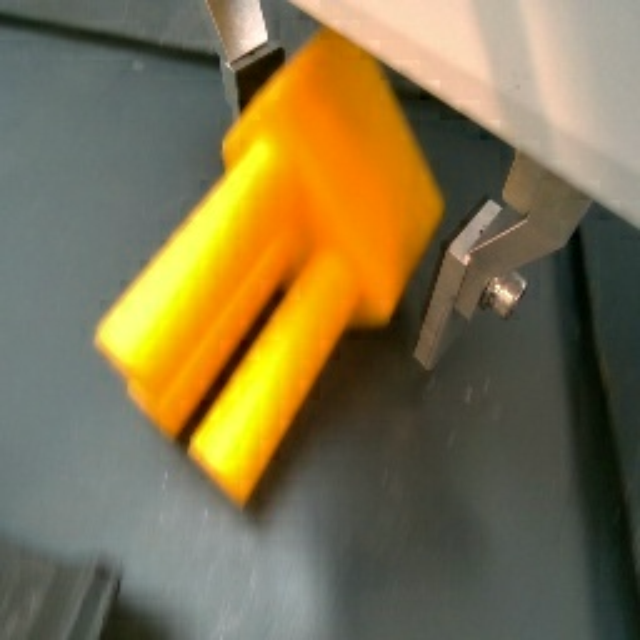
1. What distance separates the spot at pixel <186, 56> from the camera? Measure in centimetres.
23.9
